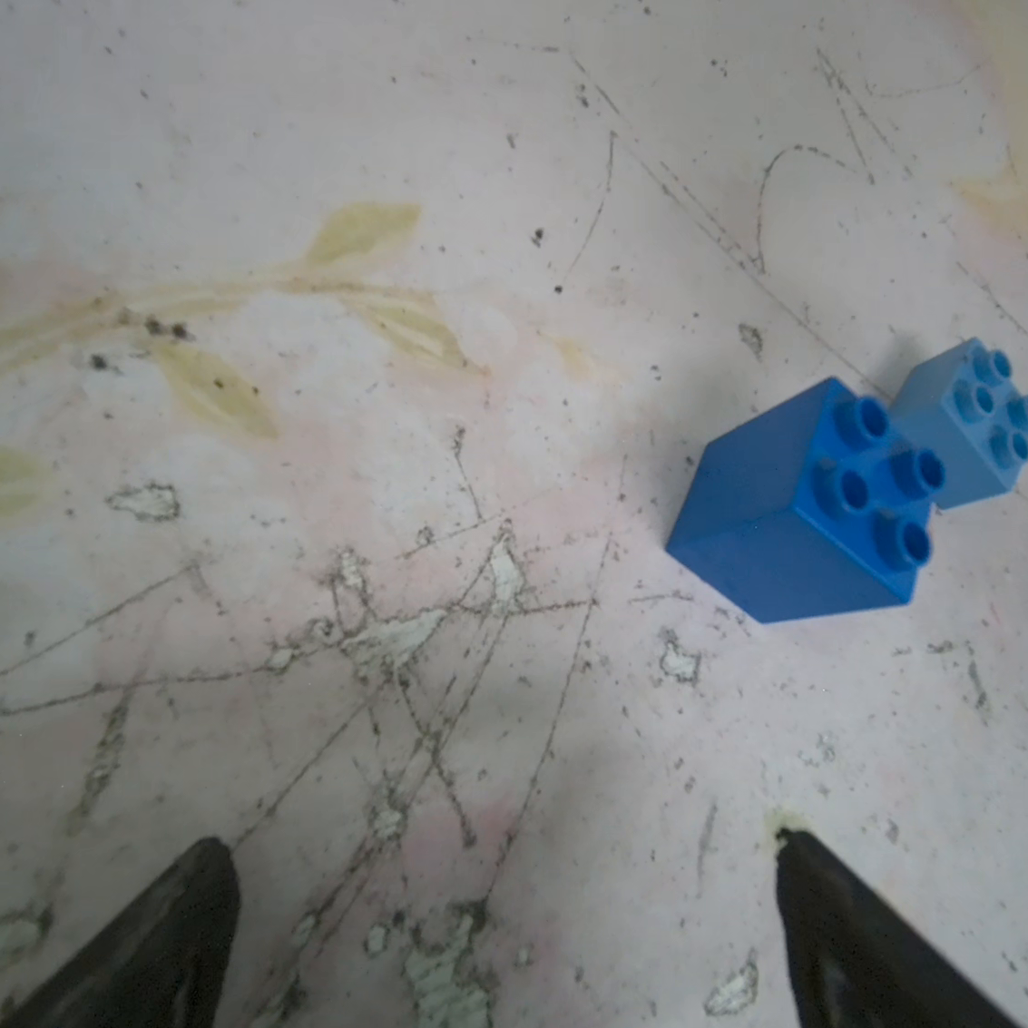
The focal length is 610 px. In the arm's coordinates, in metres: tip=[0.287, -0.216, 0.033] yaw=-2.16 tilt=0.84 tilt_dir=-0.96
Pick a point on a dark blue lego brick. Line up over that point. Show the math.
Dark blue lego brick: pixel (804, 515)
Spot straight below the gripper: (467, 848)
Gap right in the image ≈ 0.049 m
Gap up in the image ≈ 0.054 m
Image right, in the arm's axes = (cos(yaw), sin(yaw)) = (cos(-2.16), sin(-2.16)) = (-0.556, -0.831)
Image up, in the arm's axes = (-sin(yaw), cos(yaw)) = (0.831, -0.556)
Move = gap right · image right + gap up · image up = 0.049 · (-0.556, -0.831) + 0.054 · (0.831, -0.556) = (0.018, -0.071) m
Target = tip + move = (0.287, -0.216) + (0.018, -0.071) = (0.305, -0.287) m
Length of the move = √(0.018² + (-0.071)²) = 0.073 m
Lined up to begin with (within 0.02 m)? 0.073 ≥ 0.02, so no
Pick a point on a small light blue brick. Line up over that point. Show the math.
Small light blue brick: pixel (962, 410)
Spot straight below the gripper: (467, 848)
Gap right in the image ≈ 0.132 m
Gap up in the image ≈ 0.096 m
Image right, in the arm's axes = (cos(yaw), sin(yaw)) = (cos(-2.16), sin(-2.16)) = (-0.556, -0.831)
Image up, in the arm's axes = (-sin(yaw), cos(yaw)) = (0.831, -0.556)
Move = gap right · image right + gap up · image up = 0.132 · (-0.556, -0.831) + 0.096 · (0.831, -0.556) = (0.006, -0.163) m
Target = tip + move = (0.287, -0.216) + (0.006, -0.163) = (0.293, -0.379) m
Length of the move = √(0.006² + (-0.163)²) = 0.163 m
Lined up to begin with (within 0.02 m)? 0.163 ≥ 0.02, so no
